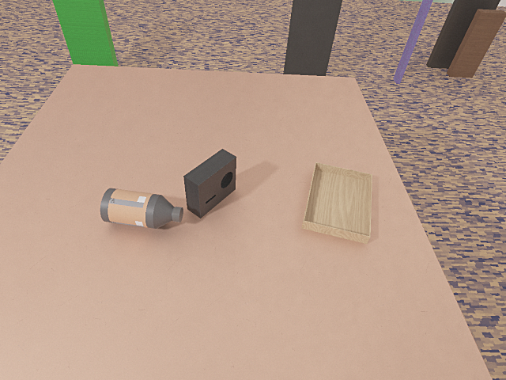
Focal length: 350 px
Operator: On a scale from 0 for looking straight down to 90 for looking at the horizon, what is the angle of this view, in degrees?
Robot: approx. 44°
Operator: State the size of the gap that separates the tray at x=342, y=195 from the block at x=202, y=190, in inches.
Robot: approx. 6 inches
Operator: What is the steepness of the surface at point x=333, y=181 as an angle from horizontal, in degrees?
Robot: approx. 0°
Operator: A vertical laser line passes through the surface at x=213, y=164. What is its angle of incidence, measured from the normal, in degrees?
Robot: approx. 0°
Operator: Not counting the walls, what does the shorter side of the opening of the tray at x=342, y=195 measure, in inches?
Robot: approx. 5 inches
